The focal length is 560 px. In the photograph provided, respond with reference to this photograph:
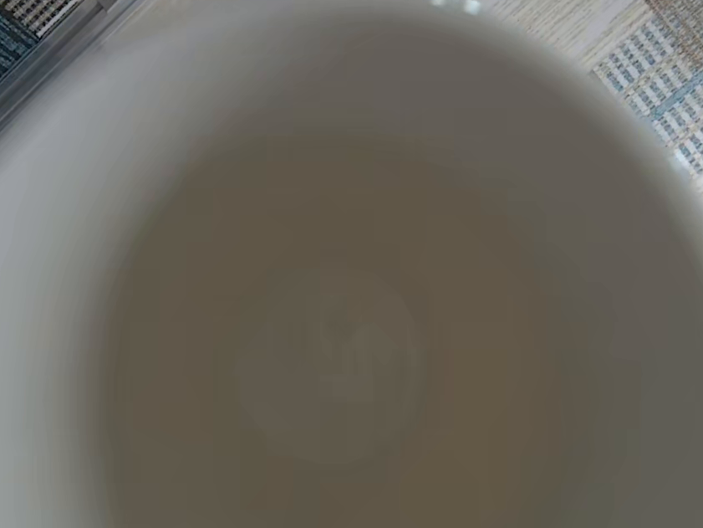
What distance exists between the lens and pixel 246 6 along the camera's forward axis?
5.5 centimetres

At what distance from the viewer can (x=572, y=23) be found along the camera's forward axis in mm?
690

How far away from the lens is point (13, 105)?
66.1cm

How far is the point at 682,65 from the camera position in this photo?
689 millimetres

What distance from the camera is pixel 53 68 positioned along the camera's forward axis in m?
0.67

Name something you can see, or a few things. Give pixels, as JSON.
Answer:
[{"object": "open cup", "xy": [333, 406]}]
